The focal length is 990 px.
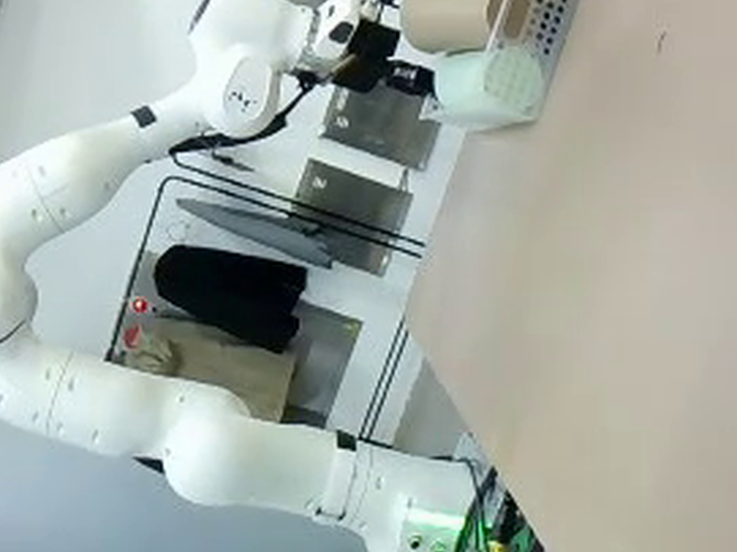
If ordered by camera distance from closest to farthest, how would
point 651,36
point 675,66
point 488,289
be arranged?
point 675,66 → point 651,36 → point 488,289

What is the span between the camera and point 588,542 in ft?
1.84

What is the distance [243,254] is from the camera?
4.47m

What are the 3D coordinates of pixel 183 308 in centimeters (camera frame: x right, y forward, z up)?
(-83.5, 441.9, -14.1)

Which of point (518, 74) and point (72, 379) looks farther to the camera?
point (72, 379)

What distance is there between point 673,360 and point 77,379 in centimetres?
77.3

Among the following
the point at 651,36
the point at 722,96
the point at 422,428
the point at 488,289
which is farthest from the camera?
the point at 422,428

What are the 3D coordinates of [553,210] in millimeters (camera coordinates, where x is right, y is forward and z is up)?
(159, 843, 58)

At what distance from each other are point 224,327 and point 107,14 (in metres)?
1.51

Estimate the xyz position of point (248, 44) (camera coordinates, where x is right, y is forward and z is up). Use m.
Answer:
(-0.139, 1.126, 0.270)

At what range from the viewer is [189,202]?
4.42 metres

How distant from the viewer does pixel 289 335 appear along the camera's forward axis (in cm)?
446.7

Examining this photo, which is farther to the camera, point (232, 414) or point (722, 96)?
point (232, 414)

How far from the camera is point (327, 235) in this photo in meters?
4.49

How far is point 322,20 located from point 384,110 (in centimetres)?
333.2

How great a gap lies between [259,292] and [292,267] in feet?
0.66

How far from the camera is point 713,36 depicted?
620 millimetres

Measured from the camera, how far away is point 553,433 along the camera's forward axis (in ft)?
2.21

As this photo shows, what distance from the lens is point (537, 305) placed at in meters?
0.80

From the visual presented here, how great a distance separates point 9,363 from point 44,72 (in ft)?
11.36

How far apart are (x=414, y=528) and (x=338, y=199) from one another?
3.41 metres

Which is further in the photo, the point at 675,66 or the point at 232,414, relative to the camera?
the point at 232,414

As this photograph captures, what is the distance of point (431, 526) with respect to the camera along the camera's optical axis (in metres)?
1.14
